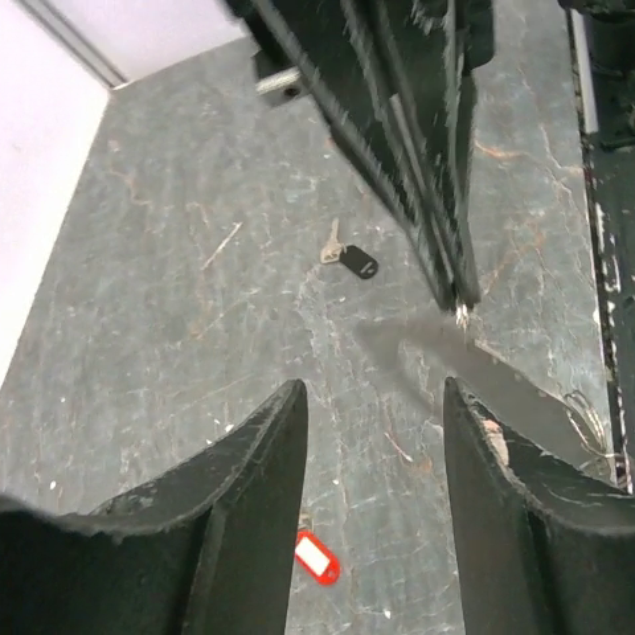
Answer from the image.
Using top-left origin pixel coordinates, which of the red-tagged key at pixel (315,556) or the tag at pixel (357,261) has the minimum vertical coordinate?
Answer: The tag
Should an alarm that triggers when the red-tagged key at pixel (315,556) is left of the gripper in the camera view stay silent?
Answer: No
